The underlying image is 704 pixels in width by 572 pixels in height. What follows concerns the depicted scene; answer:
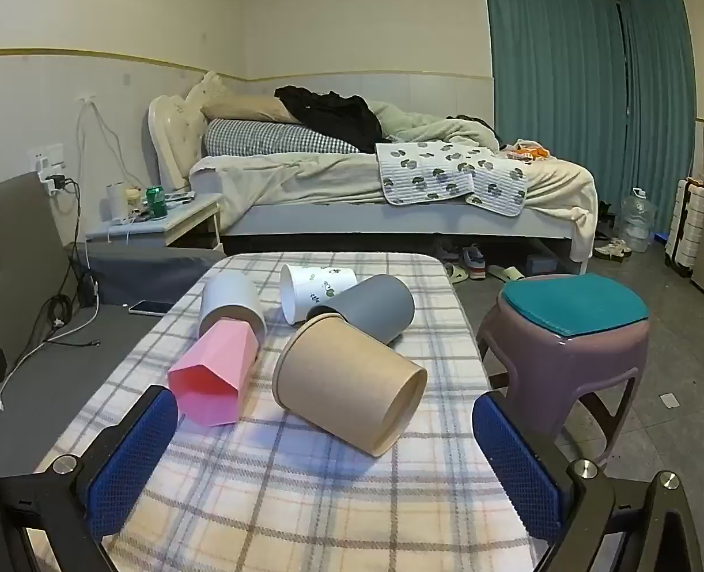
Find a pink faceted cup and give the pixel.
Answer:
(211, 378)

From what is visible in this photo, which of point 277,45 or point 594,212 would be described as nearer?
point 594,212

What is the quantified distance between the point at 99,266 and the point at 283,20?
8.620ft

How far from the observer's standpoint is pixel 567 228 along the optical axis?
4.782 ft

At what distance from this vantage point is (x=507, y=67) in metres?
2.432

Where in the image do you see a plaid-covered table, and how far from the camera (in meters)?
(297,523), 0.194 meters

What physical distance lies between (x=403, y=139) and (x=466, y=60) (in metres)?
1.441

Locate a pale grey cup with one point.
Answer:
(230, 301)

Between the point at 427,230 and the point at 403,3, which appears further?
the point at 403,3

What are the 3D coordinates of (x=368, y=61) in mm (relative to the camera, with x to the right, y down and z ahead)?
(168, -1817, 2481)

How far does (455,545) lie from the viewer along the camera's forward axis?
17.4 centimetres

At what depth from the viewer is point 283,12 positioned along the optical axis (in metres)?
2.292

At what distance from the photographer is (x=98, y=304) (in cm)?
86.7

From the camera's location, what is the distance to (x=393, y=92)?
8.428 feet

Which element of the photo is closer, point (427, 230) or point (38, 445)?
point (38, 445)

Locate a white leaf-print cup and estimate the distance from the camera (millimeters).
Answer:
(314,288), 401 millimeters

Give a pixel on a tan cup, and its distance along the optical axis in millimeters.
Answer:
[349, 385], 229 millimeters

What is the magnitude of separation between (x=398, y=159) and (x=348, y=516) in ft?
4.805

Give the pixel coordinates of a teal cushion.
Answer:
[568, 327]

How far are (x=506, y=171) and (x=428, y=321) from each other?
126.9cm

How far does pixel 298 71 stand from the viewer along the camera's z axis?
8.276 feet

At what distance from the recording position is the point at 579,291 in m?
0.567

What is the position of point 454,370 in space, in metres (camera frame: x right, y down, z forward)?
(0.103, 0.083, 0.340)
